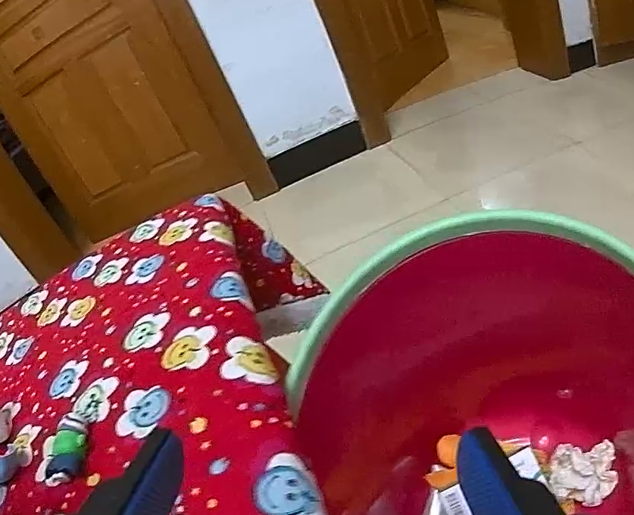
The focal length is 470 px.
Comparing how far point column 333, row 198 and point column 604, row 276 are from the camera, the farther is point column 333, row 198.
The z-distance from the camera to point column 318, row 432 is 276 mm.
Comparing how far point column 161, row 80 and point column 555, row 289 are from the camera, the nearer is point column 555, row 289.
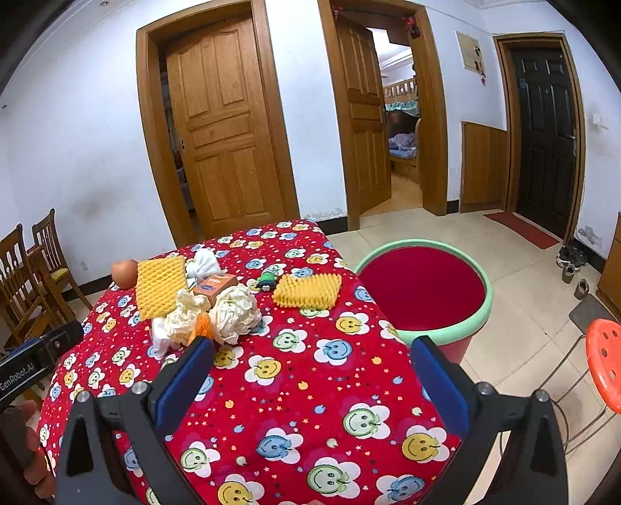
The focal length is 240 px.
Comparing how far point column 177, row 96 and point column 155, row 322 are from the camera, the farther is point column 177, row 96.
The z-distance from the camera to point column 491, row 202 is 1910 mm.
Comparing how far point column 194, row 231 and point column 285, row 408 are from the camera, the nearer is point column 285, row 408.
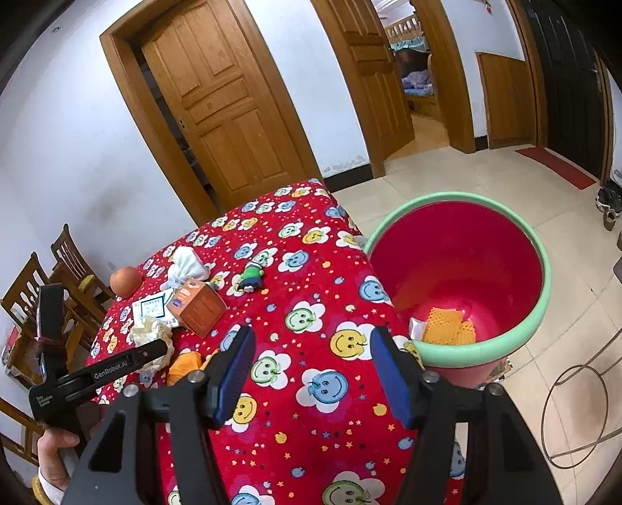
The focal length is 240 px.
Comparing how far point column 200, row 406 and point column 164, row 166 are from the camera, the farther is point column 164, row 166.
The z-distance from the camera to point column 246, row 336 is 106 mm.
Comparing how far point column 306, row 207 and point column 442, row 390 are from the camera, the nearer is point column 442, row 390.
